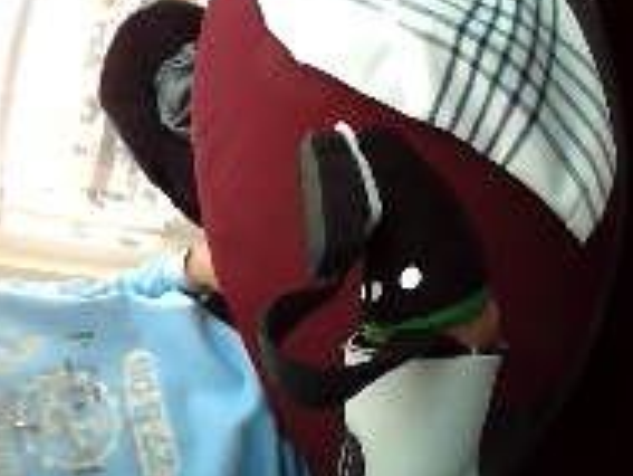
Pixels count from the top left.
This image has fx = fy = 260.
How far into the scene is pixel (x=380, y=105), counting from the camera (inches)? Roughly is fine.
roughly 6 inches

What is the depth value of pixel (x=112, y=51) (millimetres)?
roughly 386 millimetres

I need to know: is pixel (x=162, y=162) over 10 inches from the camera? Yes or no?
yes

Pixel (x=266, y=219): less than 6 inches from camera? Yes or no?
no

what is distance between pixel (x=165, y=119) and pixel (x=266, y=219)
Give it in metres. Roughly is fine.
roughly 0.49 metres

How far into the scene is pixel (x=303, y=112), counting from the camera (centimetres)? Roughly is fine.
roughly 18 centimetres

